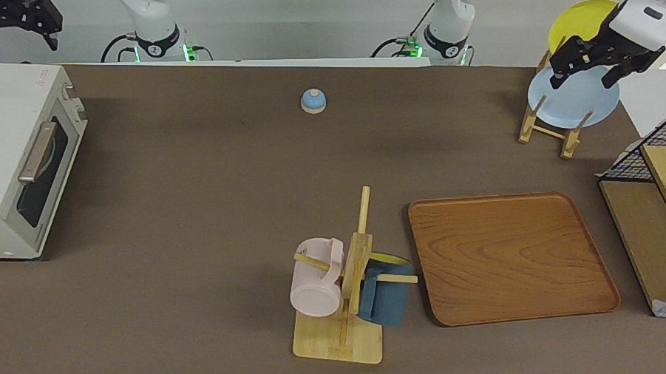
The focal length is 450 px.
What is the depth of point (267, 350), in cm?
82.2
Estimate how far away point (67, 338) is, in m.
0.826
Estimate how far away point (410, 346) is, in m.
0.830
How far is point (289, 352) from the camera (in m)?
0.819
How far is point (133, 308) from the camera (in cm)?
85.9
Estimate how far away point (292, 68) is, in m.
1.244
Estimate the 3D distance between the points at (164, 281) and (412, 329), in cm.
48.4
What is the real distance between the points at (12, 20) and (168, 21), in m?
0.618
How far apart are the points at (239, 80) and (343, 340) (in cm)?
69.9
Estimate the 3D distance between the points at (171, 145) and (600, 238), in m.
0.973
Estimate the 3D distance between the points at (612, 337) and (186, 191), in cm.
88.6
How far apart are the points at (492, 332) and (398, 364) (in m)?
0.189
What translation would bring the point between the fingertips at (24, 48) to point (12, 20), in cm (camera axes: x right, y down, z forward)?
3.1, -2.1, -7.8
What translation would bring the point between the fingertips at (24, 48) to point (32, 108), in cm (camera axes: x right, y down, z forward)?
-8.2, 7.8, 16.1
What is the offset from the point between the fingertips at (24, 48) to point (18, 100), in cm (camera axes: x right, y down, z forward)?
-11.5, 6.1, 17.1
